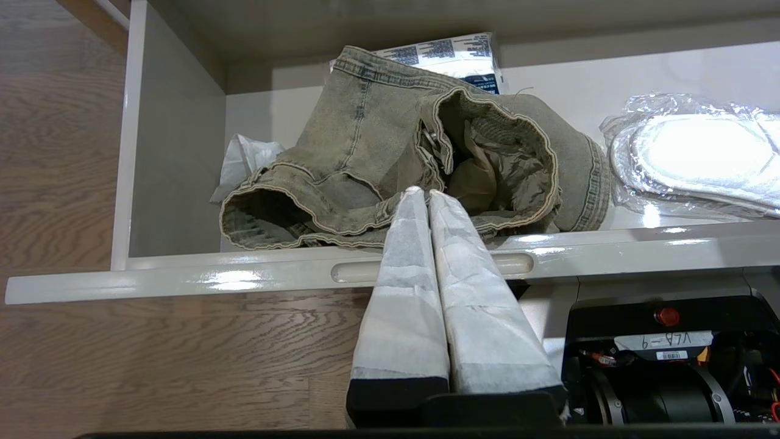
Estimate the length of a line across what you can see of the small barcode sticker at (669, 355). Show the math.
Physical span: about 4.0 cm
Endpoints: (656, 356), (686, 354)
Apparent span = sqrt((686 - 656)^2 + (356 - 354)^2) = 30 px
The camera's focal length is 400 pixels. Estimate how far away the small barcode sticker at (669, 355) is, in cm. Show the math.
Distance = focal length * physical span / apparent span = 400 * 4.0 / 30 = 53.3 cm
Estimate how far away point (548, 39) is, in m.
0.494
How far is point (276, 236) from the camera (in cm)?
34.2
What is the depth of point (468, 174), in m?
0.301
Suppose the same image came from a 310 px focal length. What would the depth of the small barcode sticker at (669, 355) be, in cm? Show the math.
Distance = focal length * physical span / apparent span = 310 * 4.0 / 30 = 41.3 cm
